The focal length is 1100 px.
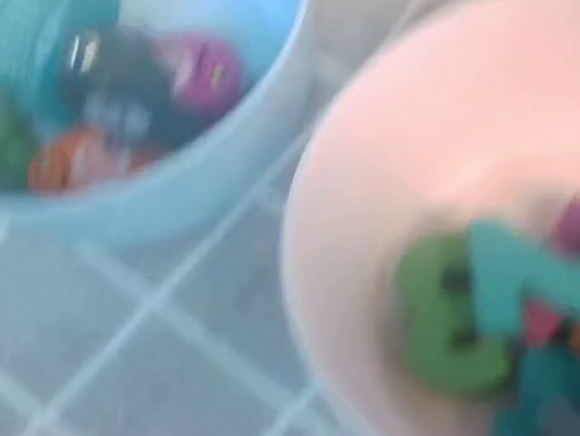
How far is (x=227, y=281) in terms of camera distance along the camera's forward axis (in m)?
0.273

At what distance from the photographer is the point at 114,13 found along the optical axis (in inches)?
11.56

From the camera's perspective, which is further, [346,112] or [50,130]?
[50,130]

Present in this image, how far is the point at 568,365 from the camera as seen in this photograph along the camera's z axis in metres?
0.225

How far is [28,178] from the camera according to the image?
0.286 m

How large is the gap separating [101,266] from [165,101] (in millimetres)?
49

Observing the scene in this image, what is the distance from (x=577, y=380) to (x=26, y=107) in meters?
0.155

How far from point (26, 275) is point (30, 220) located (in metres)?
0.045

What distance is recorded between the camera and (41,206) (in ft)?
0.786

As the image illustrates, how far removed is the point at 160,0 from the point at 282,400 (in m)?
0.124

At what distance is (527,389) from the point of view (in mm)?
226

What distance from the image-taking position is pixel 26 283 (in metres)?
0.287

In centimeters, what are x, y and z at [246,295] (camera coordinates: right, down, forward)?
(-1.1, 1.9, 27.0)

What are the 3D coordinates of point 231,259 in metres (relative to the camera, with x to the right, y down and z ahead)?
(-0.014, 0.010, 0.276)

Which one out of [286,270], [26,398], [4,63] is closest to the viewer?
[286,270]

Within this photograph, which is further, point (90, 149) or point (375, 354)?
point (90, 149)

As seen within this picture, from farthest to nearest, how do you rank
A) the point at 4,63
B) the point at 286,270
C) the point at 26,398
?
the point at 4,63, the point at 26,398, the point at 286,270

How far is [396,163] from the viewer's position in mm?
249

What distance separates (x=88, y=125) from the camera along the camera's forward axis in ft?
0.910

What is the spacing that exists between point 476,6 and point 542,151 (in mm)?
44

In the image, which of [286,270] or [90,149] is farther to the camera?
[90,149]

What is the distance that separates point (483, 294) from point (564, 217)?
2.8 cm

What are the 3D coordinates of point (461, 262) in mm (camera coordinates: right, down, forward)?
(38, 10, 244)
